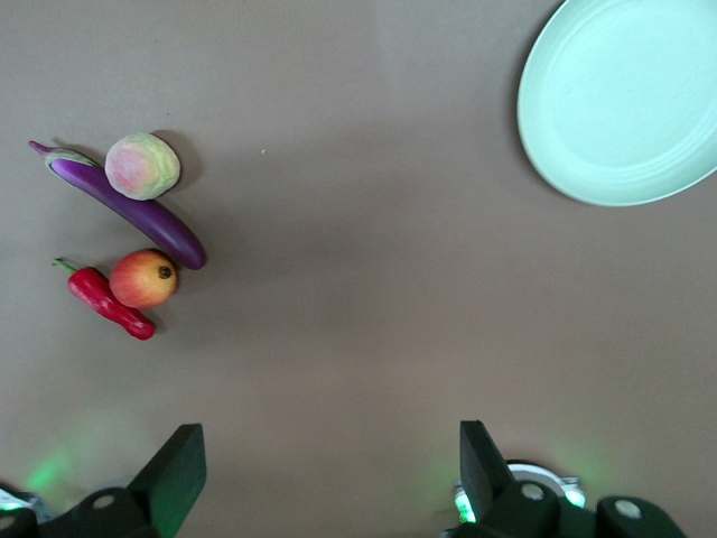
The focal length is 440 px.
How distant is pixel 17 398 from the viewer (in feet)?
2.579

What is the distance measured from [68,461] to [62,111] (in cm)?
67.9

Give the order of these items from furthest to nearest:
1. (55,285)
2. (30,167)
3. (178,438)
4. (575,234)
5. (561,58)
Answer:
(55,285) > (30,167) > (575,234) > (561,58) > (178,438)

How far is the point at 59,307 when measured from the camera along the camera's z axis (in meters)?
0.675

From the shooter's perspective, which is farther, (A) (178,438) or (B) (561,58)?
(B) (561,58)

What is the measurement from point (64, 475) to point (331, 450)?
0.582 metres

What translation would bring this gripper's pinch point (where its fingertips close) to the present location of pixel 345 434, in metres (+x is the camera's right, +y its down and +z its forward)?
(-0.014, 0.202, 0.529)

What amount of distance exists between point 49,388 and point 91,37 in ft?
1.960

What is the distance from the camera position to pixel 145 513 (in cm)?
10.9

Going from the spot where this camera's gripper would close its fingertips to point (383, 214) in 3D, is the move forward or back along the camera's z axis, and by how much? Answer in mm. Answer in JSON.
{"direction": "forward", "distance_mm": 363}

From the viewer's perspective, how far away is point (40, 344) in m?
0.717

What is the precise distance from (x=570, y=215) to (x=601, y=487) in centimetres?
44.4

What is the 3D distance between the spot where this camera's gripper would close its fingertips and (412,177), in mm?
385

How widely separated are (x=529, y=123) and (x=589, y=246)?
0.542 ft

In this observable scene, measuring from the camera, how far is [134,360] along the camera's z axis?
0.698m

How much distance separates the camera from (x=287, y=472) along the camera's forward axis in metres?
0.754

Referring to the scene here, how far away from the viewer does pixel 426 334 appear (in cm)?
59.0

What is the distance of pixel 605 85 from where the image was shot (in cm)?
42.8

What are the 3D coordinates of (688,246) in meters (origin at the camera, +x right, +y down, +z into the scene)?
(0.370, -0.028, 0.486)

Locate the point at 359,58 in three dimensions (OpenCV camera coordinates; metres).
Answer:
(-0.002, -0.225, 0.459)

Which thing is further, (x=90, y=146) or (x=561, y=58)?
(x=90, y=146)

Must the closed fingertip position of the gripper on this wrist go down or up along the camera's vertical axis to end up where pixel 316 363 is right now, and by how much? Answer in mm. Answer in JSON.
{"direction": "down", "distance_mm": 78}

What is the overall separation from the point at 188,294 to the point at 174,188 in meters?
0.155

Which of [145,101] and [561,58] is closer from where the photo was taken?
[561,58]

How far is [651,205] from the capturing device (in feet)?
1.556

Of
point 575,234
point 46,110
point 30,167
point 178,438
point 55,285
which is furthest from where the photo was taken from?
point 55,285

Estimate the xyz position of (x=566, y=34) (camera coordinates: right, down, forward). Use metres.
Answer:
(0.197, -0.227, 0.411)
